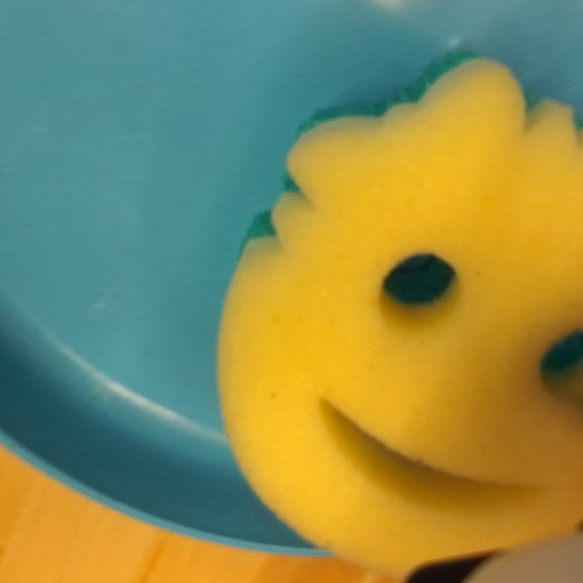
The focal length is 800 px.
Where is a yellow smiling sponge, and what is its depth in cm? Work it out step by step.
Location: (472, 222)
Endpoints: (335, 553), (558, 104)
Size in the image = sqrt((558 - 335)^2 + (553 - 104)^2) = 501 px
Actual size: about 9.8 cm
Distance = focal length * actual size / size in the image = 800 * 9.8 / 501 = 15.6 cm
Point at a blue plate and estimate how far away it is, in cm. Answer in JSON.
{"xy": [33, 115], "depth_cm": 15.3}
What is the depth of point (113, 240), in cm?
17.0
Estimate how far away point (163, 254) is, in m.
0.175
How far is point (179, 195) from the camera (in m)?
0.170
